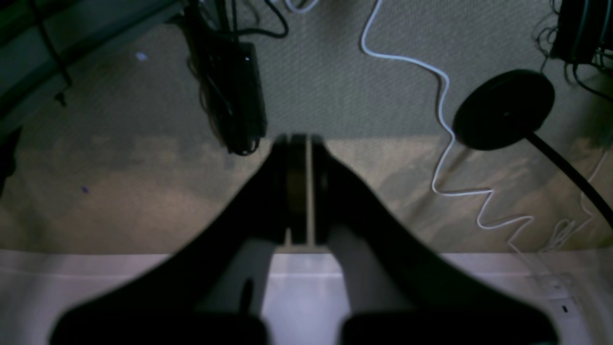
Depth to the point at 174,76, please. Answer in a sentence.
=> The range from the camera to the point at 174,76 is 18.8 inches.
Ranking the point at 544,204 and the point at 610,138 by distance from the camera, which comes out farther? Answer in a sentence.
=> Checking the point at 544,204 against the point at 610,138, the farther from the camera turns out to be the point at 544,204.
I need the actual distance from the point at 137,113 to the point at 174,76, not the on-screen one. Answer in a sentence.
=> The Euclidean distance from the point at 137,113 to the point at 174,76 measures 4.7 inches.
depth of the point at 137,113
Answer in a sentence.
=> Relative to the camera, the point at 137,113 sits at a depth of 20.5 inches.
